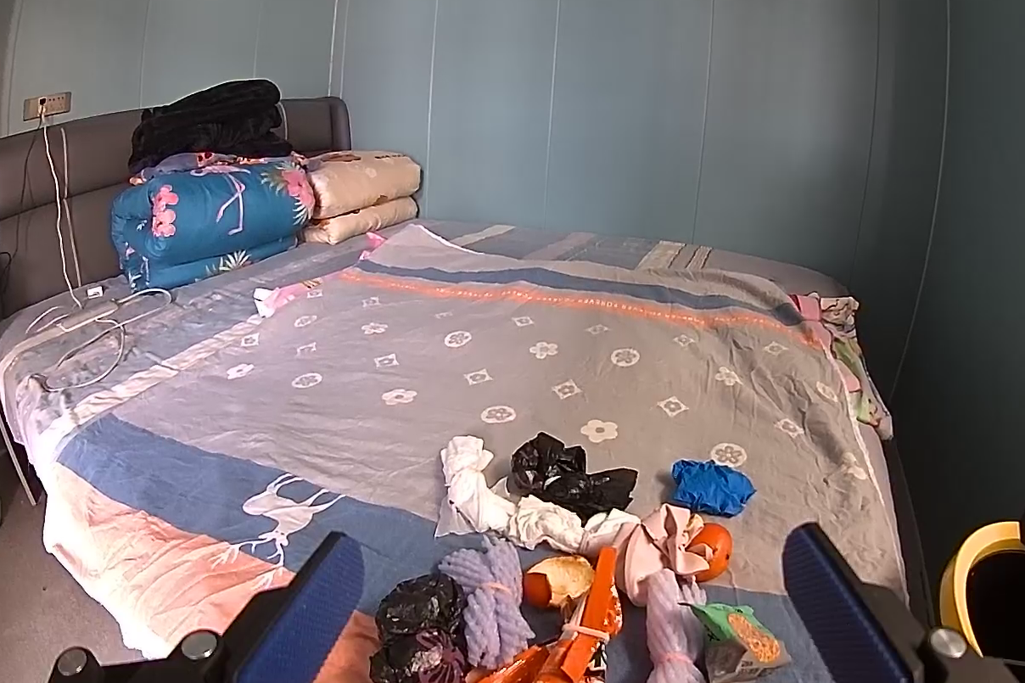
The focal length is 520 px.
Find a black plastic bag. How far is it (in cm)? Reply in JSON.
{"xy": [545, 467], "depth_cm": 51.8}
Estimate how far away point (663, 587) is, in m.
0.359
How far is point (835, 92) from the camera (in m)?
1.406
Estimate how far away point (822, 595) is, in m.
0.092
